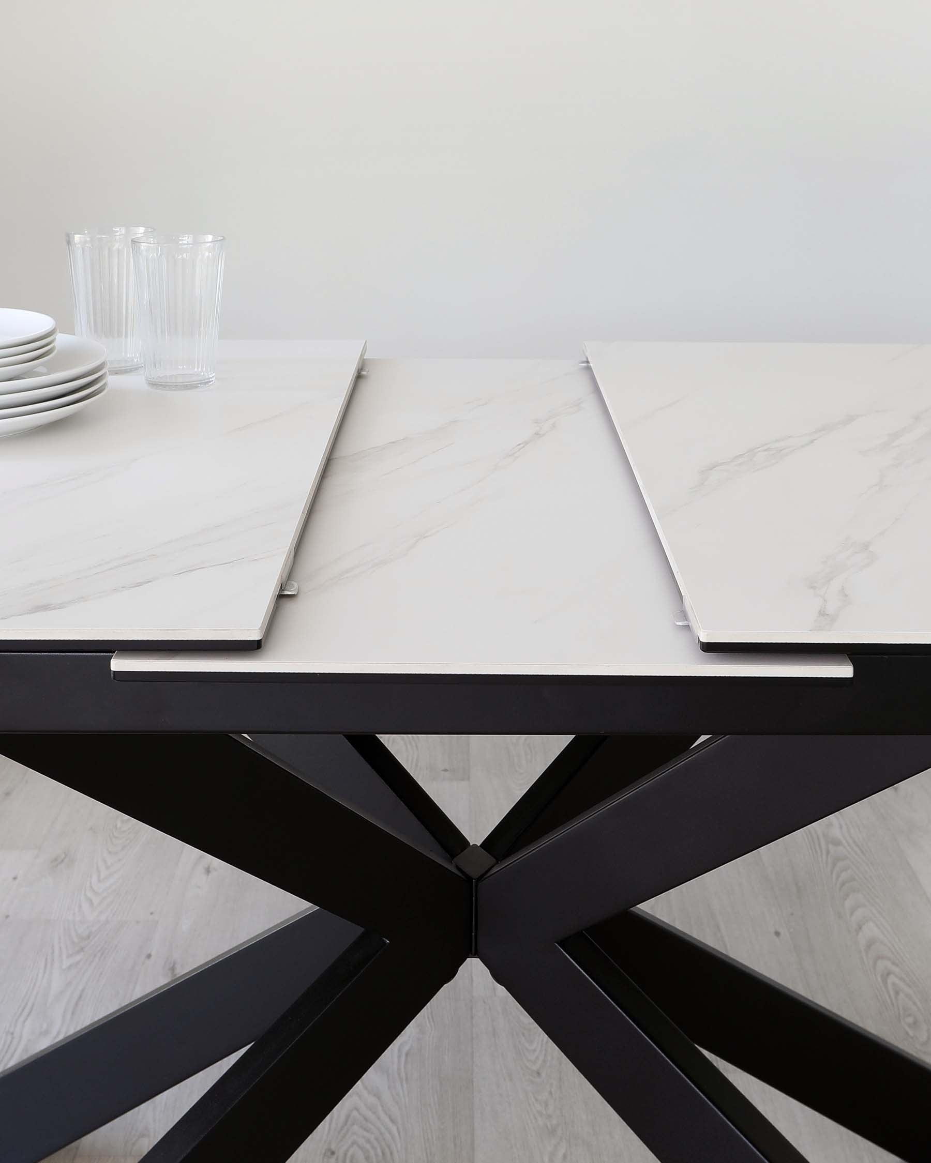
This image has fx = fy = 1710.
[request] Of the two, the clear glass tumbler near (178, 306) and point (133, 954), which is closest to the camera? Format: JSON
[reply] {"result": "clear glass tumbler near (178, 306)"}
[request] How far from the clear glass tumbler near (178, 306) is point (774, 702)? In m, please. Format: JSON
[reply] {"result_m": 0.63}
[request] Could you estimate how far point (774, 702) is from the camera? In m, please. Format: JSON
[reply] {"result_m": 1.06}
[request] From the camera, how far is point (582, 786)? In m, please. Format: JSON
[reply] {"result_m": 1.67}
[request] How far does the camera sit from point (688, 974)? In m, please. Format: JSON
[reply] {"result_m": 1.51}
